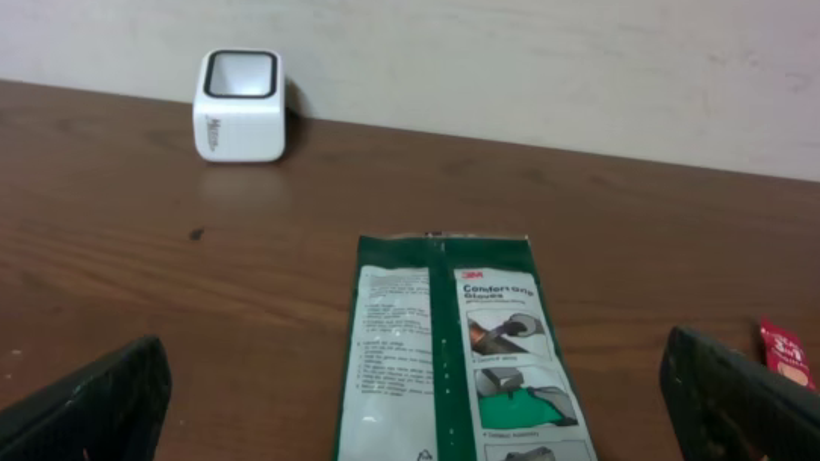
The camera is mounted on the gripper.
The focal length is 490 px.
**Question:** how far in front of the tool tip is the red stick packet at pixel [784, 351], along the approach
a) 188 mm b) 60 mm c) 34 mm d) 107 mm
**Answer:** a) 188 mm

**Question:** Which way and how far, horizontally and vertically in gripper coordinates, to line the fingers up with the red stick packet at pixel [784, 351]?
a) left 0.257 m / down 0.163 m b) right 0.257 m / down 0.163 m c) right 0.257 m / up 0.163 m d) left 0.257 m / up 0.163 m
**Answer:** b) right 0.257 m / down 0.163 m

